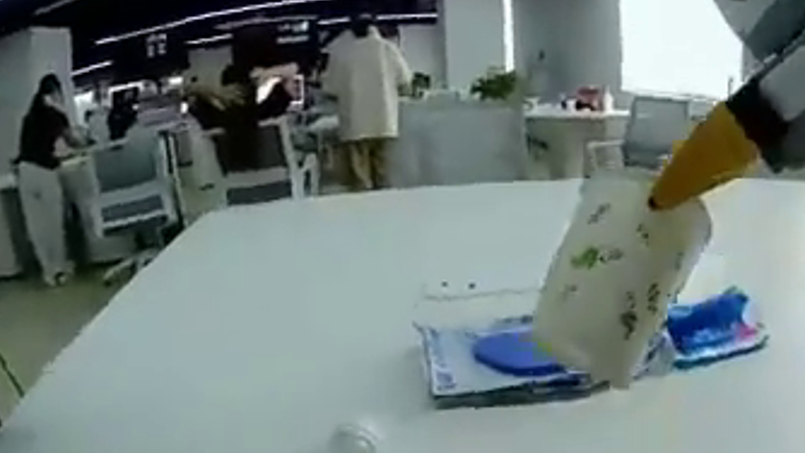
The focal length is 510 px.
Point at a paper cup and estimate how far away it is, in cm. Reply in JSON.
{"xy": [625, 256], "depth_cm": 19.5}
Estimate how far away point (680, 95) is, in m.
3.518
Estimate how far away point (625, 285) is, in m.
0.194
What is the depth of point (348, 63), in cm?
267.0
